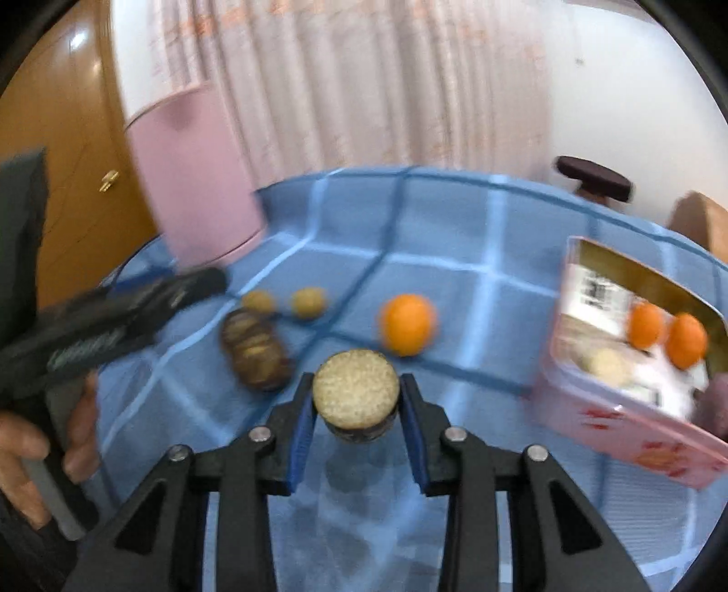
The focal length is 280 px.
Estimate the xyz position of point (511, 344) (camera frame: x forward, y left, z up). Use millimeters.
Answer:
(167, -105, -22)

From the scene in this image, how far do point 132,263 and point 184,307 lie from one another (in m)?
0.375

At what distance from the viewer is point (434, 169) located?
0.279m

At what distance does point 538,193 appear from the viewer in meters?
0.217

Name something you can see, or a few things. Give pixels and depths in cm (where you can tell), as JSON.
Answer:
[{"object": "pink tin", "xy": [637, 364]}, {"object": "dark fruits", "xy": [255, 351], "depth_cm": 15.5}]

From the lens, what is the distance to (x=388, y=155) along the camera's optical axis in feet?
3.515

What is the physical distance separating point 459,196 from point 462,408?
0.207 metres

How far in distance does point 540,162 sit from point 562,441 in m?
2.392

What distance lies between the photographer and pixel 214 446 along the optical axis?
0.140 m

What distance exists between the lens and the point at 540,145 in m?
1.519

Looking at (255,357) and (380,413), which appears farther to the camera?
(255,357)

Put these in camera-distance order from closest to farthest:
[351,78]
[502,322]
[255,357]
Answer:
[255,357] → [502,322] → [351,78]

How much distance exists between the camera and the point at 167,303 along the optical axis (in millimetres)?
103

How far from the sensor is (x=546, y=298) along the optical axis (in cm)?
19.1

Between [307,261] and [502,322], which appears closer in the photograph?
[502,322]

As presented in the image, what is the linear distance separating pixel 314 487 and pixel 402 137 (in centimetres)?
130.3

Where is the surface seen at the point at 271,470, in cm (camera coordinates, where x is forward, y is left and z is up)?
(6.6, 2.3, -4.4)

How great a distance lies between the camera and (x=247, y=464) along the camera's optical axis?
0.208ft
